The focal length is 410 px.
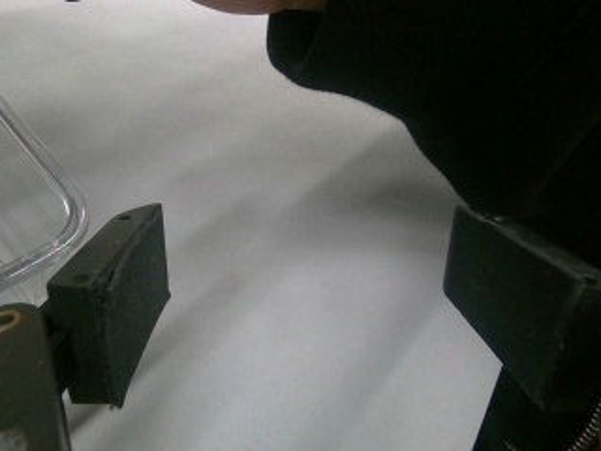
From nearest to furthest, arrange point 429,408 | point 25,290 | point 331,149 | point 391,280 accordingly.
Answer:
point 25,290 → point 429,408 → point 391,280 → point 331,149

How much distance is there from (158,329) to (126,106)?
0.348 ft

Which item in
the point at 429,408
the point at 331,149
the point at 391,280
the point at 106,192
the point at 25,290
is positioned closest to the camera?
the point at 25,290

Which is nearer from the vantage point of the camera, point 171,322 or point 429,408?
point 171,322

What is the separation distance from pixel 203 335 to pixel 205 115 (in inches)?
4.34

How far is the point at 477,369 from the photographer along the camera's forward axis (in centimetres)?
20.0

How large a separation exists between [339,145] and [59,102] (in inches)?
5.62

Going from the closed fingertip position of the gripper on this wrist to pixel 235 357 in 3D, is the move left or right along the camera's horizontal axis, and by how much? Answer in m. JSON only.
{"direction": "left", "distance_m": 0.024}

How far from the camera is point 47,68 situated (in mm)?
174

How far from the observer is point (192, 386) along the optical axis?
13.9 cm

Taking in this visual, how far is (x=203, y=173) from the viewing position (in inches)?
7.24

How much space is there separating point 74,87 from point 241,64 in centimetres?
9.3

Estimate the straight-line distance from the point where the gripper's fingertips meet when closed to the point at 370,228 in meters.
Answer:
0.107

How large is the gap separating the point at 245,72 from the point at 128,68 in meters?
0.065

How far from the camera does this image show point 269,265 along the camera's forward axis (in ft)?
0.578

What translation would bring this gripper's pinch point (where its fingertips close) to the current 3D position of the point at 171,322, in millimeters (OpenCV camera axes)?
(-47, 33, 34)

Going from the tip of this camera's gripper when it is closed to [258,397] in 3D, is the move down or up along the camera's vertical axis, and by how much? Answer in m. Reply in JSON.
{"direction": "down", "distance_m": 0.061}

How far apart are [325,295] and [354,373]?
0.034 meters

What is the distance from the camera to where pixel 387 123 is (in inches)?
10.46

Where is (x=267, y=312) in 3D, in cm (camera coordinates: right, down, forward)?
(-1.4, 3.5, 16.5)

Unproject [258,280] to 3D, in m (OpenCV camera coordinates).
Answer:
(-0.018, 0.023, 0.170)

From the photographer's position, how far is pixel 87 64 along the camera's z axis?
0.606ft

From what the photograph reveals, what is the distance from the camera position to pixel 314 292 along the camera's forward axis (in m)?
0.180

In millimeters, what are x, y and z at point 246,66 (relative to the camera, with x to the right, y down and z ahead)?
(-31, -92, 233)

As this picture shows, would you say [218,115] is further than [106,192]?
Yes

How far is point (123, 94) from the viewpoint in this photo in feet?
0.608

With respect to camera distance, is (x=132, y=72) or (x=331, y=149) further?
(x=331, y=149)
